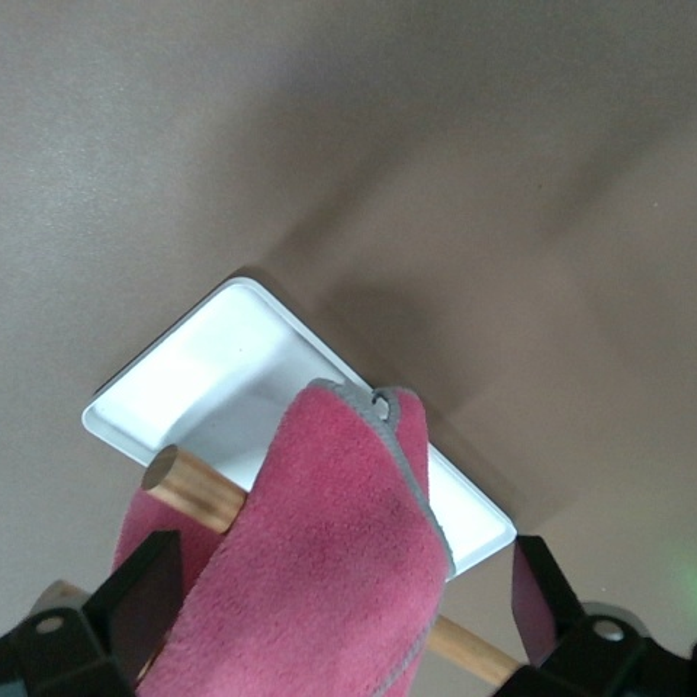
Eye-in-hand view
If the magenta cloth seen at (315, 598) were picked up and set down at the white tray seen at (209, 391), it would have traveled across the image to the left.
toward the magenta cloth seen at (315, 598), the camera-relative depth direction for the white tray seen at (209, 391): closer
Vertical direction in the photo, the magenta cloth seen at (315, 598) to the white tray seen at (209, 391): up.
